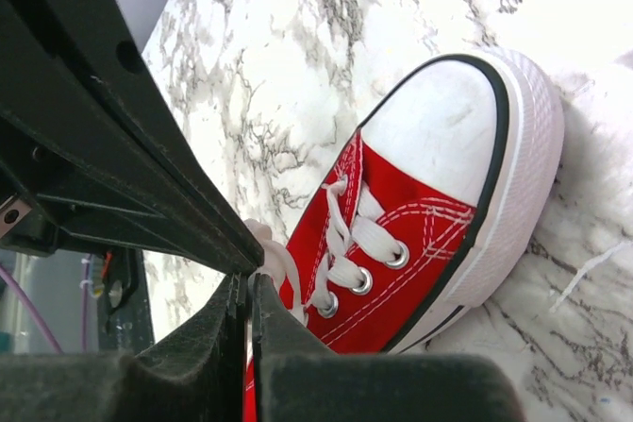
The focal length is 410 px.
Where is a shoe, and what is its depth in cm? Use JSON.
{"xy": [408, 240], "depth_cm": 13.9}
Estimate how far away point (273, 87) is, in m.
0.302
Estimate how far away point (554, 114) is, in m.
0.128
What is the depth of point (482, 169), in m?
0.129
